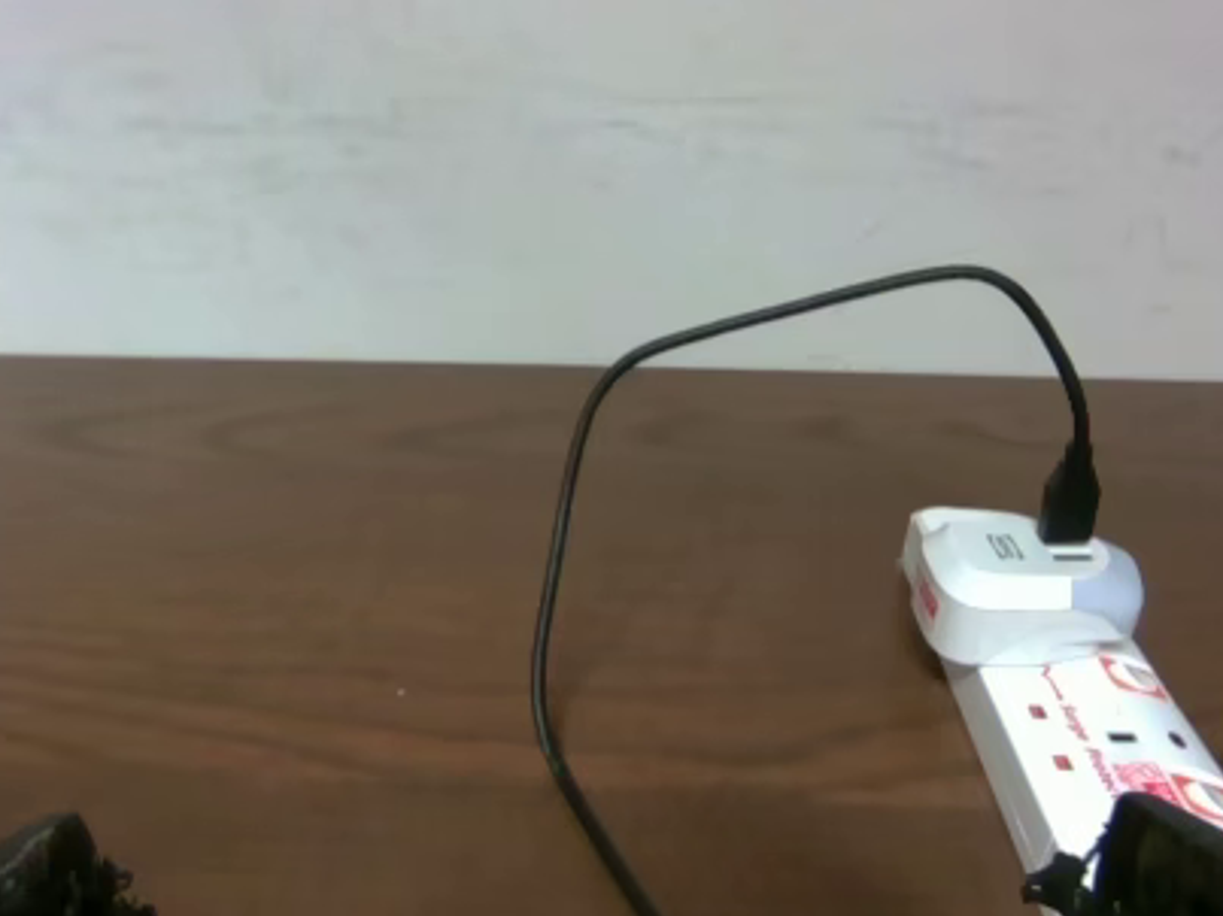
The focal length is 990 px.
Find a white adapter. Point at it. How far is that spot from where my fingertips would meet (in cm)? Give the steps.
Where the fingertips would meet: at (577, 903), depth ≈ 9.5 cm
White adapter: at (1024, 605), depth ≈ 31.6 cm
Forward = object depth − fingertip depth = 31.6 − 9.5 = 22.1 cm
Right of the fingertips ≈ 14.3 cm
Down from the fingertips ≈ -1.4 cm
Total distance = √(forward² + right² + down²) = √(22.1² + 14.3² + (-1.4)²) = 26.4 cm
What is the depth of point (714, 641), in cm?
37.5
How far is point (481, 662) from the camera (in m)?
0.369
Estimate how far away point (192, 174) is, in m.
0.570
